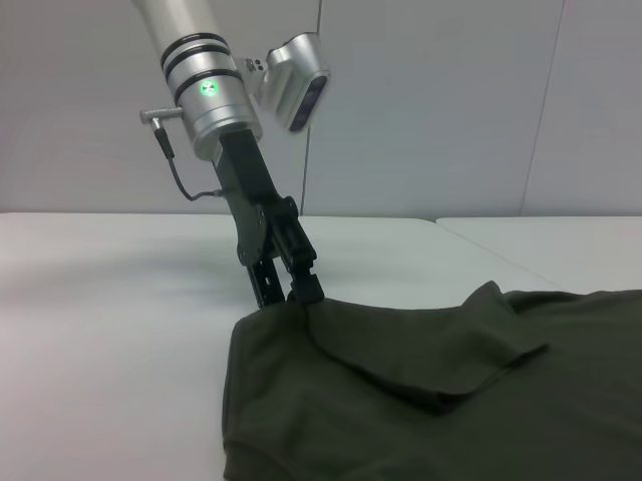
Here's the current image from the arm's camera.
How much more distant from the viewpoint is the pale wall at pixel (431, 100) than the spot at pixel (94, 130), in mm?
156
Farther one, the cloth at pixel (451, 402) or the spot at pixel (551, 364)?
spot at pixel (551, 364)
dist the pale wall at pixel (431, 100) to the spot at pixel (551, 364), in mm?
534
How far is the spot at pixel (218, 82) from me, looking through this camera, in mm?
533
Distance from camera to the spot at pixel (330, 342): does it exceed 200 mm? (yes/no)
Yes.
